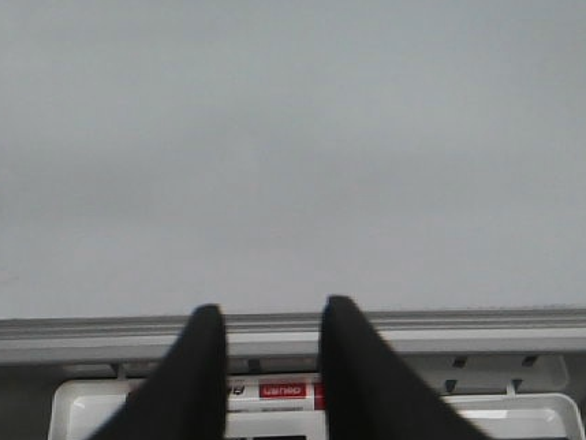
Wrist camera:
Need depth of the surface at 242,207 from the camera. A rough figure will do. around 10in
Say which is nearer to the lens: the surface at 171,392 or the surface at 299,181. the surface at 171,392
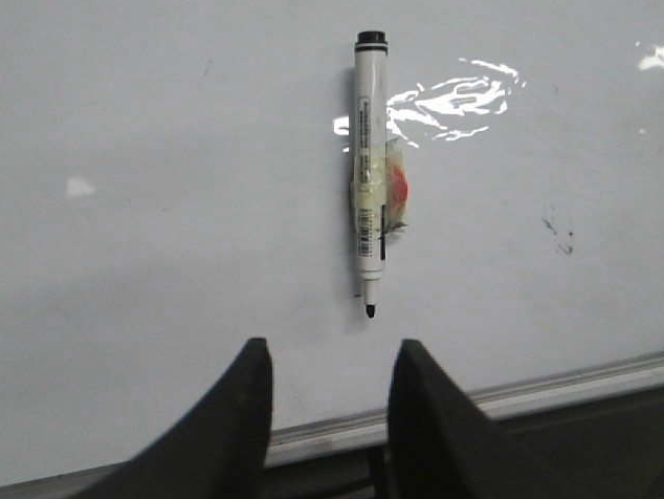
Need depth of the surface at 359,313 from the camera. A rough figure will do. around 11in
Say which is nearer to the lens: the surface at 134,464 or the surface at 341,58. the surface at 134,464
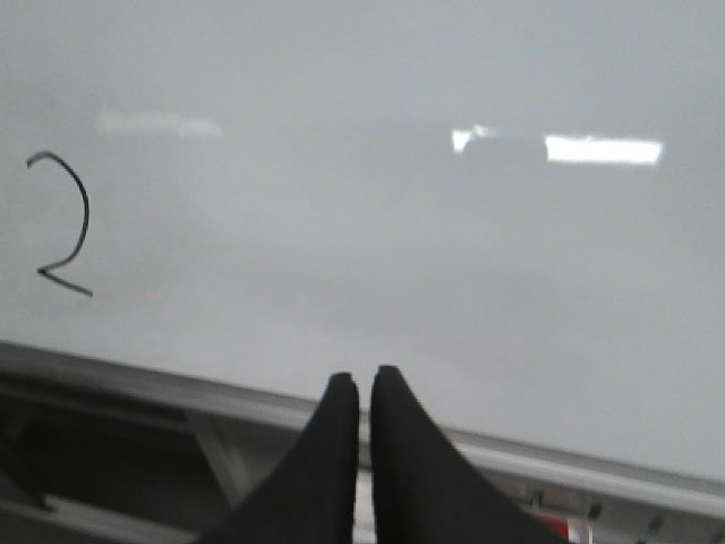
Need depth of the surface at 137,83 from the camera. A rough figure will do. around 12in
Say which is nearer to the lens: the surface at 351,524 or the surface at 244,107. the surface at 351,524
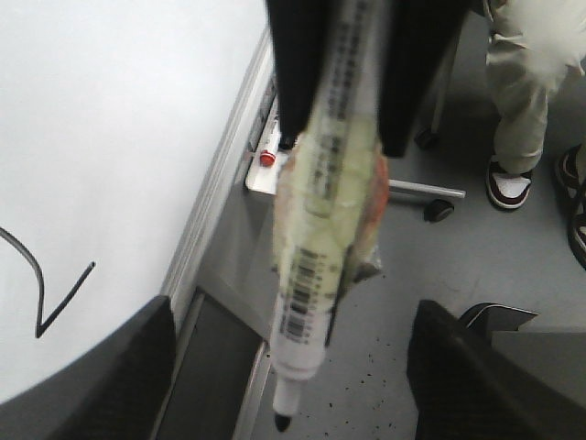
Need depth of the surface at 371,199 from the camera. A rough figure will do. around 4in
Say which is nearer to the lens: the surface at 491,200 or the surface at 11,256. the surface at 11,256
